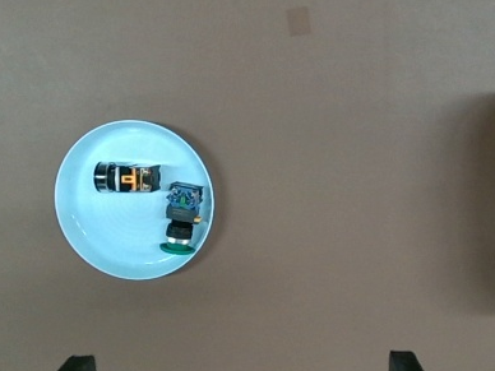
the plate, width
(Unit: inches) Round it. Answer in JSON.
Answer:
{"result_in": 7}
